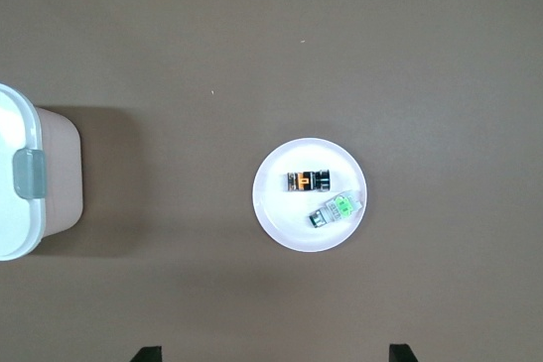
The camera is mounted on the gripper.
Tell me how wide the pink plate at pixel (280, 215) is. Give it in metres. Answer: My estimate is 0.184 m.
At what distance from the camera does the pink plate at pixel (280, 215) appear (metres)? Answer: Close to 0.635 m.
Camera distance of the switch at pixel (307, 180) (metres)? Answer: 0.621 m, roughly.
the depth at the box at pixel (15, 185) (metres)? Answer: Somewhere near 0.499 m.
